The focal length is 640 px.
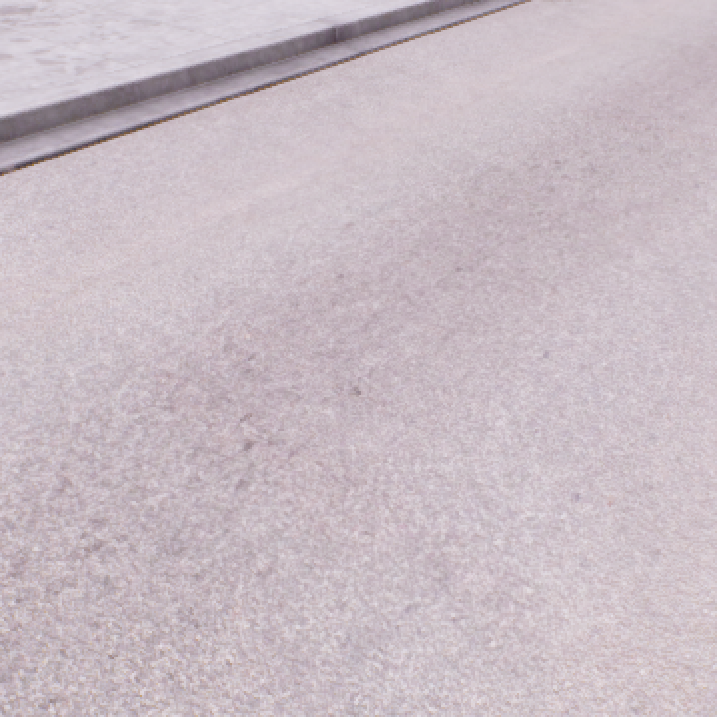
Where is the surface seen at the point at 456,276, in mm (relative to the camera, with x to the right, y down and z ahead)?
(623, -506, 3919)

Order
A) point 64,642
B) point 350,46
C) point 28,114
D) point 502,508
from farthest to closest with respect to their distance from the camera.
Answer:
point 350,46, point 28,114, point 502,508, point 64,642

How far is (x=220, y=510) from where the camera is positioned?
2640 mm

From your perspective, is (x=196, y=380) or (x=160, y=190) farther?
(x=160, y=190)

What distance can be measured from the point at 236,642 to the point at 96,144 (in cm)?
477

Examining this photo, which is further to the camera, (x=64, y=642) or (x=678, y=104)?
(x=678, y=104)

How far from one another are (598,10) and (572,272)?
7.84 meters

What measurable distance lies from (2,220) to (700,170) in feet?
17.3

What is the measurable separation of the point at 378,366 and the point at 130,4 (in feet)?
24.9

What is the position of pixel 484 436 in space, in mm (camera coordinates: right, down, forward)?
(587, 357, 2871)

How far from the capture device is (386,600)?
2280mm

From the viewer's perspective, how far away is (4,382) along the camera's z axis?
3323 mm

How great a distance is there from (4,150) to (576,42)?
6731 mm

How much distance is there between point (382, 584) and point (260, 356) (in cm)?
147

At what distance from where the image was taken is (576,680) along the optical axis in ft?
6.59

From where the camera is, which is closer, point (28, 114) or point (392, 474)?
point (392, 474)

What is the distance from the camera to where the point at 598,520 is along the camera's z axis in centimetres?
248

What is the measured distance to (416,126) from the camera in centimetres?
591

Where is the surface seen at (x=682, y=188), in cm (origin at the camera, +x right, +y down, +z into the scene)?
(255, -133, 479)

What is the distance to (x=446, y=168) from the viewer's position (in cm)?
517

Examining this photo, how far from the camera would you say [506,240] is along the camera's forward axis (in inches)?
167

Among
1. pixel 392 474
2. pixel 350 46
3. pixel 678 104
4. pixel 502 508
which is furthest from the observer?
pixel 350 46

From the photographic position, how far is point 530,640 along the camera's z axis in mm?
2124
